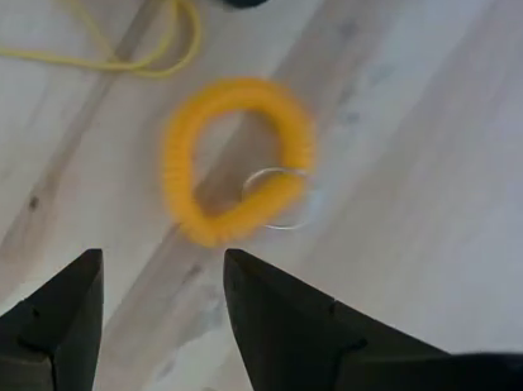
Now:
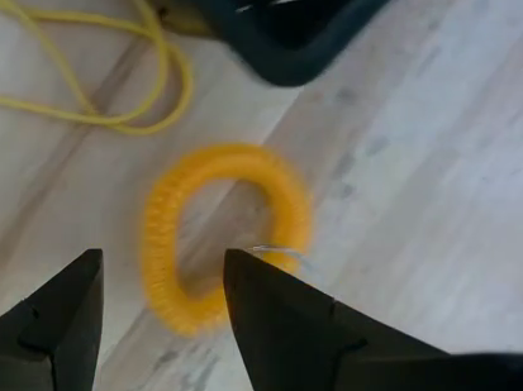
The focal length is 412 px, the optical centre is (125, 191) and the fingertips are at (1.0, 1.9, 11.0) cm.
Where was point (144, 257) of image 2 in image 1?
[167, 181]
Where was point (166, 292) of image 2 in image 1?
[188, 210]
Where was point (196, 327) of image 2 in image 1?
[217, 240]
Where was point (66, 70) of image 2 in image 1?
[93, 26]
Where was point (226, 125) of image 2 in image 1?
[236, 63]
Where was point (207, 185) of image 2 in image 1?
[220, 116]
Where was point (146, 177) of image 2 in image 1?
[165, 113]
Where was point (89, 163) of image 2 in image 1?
[117, 105]
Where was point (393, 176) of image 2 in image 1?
[396, 102]
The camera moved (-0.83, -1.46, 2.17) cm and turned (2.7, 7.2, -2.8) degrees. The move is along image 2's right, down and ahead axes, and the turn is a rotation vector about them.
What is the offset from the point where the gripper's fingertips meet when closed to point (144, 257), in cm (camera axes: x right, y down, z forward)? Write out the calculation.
Match in image 1: (167, 181)
Lens distortion: small
With the camera's turn undone = (167, 181) rotated by (-2.7, -7.2, 2.8) degrees = (115, 201)
Disparity in y = 201 - 257 = -56 px
Pixels from centre = 201 - 191 = 10 px
Depth = (focal length * move down - pixels from centre * move ahead) / disparity = (412 * (-1.46) - 10 * 2.17) / (-56) = (-601.52 - 21.7) / (-56) = -623.22 / (-56) = 11.1 cm
Right of the camera = (x - centre x) * depth / focal length = (144 - 125) * 11.1 / 412 = 0.5 cm
Down from the camera = (y - centre y) * depth / focal length = (257 - 191) * 11.1 / 412 = 1.8 cm
Offset = (right, down, depth) - fingertips = (0.5, 1.8, 11.1) - (1.0, 1.9, 11.0) = (-0.5, -0.1, 0.1) cm
Would the fingertips close on that exact spot? yes
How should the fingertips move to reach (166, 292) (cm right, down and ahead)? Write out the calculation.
Match in image 1: (188, 210)
Lens distortion: small
With the camera's turn undone = (188, 210) rotated by (-2.7, -7.2, 2.8) degrees = (134, 231)
Disparity in y = 231 - 292 = -61 px
Pixels from centre = 231 - 191 = 40 px
Depth = (focal length * move down - pixels from centre * move ahead) / disparity = (412 * (-1.46) - 40 * 2.17) / (-61) = (-601.52 - 86.8) / (-61) = -688.32 / (-61) = 11.3 cm
Right of the camera = (x - centre x) * depth / focal length = (166 - 125) * 11.3 / 412 = 1.1 cm
Down from the camera = (y - centre y) * depth / focal length = (292 - 191) * 11.3 / 412 = 2.8 cm
Offset = (right, down, depth) - fingertips = (1.1, 2.8, 11.3) - (1.0, 1.9, 11.0) = (0.1, 0.9, 0.3) cm
Would the fingertips close on that exact spot? yes
